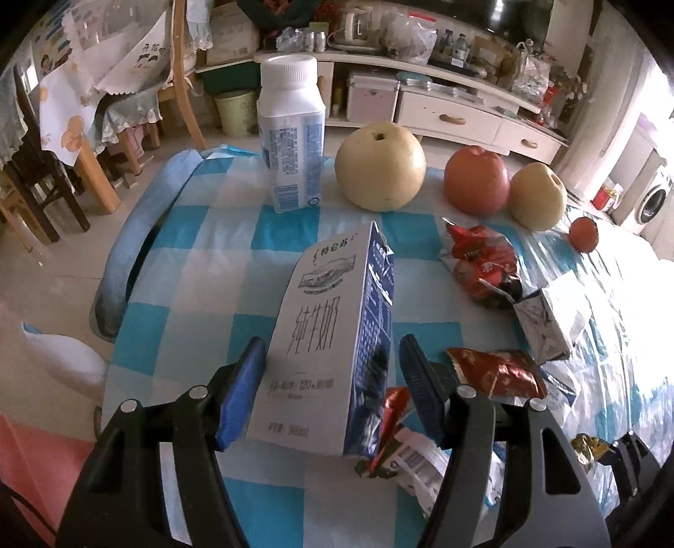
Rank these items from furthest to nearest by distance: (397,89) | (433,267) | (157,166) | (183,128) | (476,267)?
(183,128) → (157,166) → (397,89) → (433,267) → (476,267)

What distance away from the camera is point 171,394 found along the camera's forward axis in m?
0.135

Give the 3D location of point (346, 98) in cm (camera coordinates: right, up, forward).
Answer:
(6.2, 80.0, 97.5)

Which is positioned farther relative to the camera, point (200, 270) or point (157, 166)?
point (157, 166)

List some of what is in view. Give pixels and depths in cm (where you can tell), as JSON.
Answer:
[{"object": "red apple", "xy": [475, 181], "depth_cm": 20.8}, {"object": "checked tablecloth", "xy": [201, 269], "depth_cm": 18.9}, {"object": "pale pear", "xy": [379, 164], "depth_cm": 18.7}, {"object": "small orange", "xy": [583, 234]}, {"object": "white plastic bottle", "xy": [290, 135], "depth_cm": 16.1}]

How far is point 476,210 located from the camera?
0.750 ft

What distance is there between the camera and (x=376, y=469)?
0.108 m

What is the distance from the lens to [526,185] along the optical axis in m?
0.211

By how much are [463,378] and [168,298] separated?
21.9cm

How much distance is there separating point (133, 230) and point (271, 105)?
0.577 feet

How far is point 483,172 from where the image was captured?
0.657 feet

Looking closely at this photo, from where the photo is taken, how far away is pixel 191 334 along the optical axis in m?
0.160

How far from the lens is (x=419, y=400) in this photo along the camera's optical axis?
85 millimetres

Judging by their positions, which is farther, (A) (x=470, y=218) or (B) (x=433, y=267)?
(A) (x=470, y=218)

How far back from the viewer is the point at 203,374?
0.146m

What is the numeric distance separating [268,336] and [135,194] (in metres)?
1.220

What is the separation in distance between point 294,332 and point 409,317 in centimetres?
9.2

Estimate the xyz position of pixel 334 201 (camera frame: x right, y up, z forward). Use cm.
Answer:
(0.1, 6.9, 23.7)
